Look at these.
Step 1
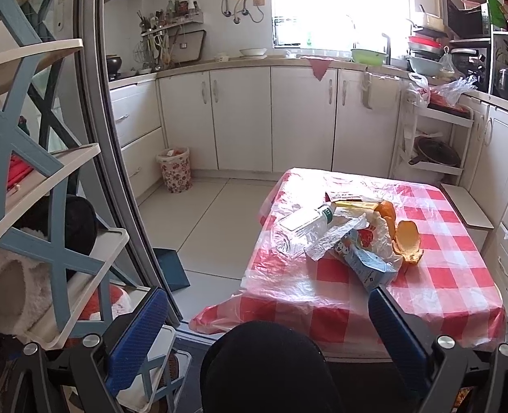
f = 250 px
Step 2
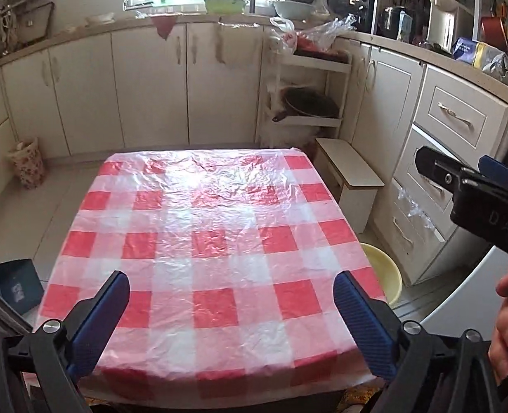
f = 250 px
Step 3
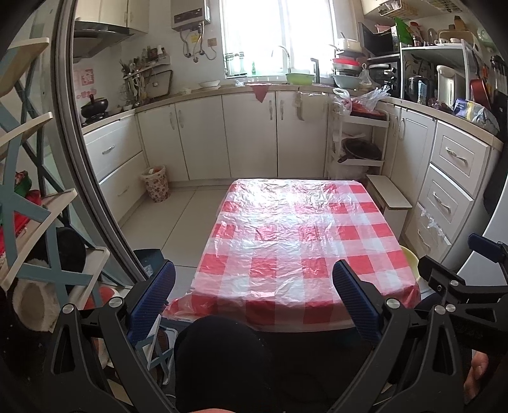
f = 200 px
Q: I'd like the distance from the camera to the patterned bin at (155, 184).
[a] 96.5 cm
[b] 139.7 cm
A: [b]
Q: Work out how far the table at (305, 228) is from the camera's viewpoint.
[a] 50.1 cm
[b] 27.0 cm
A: [a]
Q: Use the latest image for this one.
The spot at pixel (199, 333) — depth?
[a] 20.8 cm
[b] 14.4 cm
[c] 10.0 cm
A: [a]
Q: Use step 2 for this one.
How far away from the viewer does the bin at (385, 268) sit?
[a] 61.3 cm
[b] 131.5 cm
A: [a]
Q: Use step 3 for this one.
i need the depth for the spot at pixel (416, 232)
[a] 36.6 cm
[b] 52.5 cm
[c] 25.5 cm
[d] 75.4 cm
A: [d]
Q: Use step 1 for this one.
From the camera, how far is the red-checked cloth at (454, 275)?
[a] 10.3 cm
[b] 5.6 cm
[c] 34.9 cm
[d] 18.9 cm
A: [c]
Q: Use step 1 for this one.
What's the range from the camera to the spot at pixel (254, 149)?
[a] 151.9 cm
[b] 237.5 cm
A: [a]
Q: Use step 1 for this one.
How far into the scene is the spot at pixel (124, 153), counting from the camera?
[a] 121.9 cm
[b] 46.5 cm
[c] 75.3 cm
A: [a]
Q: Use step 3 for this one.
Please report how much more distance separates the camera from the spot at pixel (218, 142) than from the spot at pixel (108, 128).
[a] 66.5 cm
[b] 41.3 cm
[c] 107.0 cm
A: [b]
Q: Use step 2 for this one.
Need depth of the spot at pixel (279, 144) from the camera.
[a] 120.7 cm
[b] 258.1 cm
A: [a]
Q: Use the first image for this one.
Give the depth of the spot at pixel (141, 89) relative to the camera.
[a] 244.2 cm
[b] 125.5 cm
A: [b]
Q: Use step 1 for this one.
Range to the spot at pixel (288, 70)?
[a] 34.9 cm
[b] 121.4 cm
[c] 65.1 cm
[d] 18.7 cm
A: [b]
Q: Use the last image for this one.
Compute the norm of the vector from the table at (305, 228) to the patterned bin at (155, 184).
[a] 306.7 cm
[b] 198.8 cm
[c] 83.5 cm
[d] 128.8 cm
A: [d]
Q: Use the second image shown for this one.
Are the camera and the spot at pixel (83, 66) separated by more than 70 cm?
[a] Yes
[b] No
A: [a]
